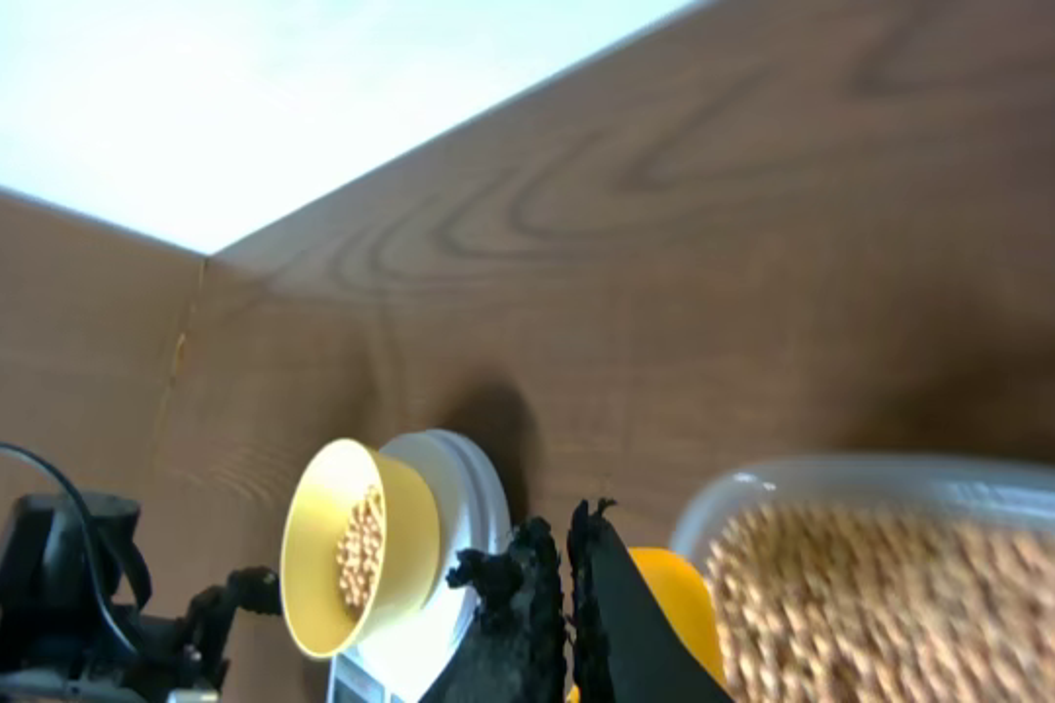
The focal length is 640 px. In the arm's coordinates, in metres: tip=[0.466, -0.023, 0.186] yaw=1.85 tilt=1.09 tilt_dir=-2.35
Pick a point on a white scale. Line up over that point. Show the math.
White scale: pixel (383, 672)
Where the gripper would land: (867, 619)
Gap right in the image ≈ -0.310 m
Gap up in the image ≈ -0.021 m
Image right, in the arm's axes = (cos(yaw), sin(yaw)) = (cos(1.85), sin(1.85)) = (-0.276, 0.961)
Image up, in the arm's axes = (-sin(yaw), cos(yaw)) = (-0.961, -0.276)
Move = gap right × image right + gap up × image up = -0.310 × (-0.276, 0.961) + (-0.021) × (-0.961, -0.276) = (0.106, -0.292) m
Goal = tip + move = (0.466, -0.023) + (0.106, -0.292) = (0.572, -0.315) m
Length of the move = √(0.106² + (-0.292)²) = 0.311 m
Already lined up (within 0.02 m)? 0.311 ≥ 0.02, so no
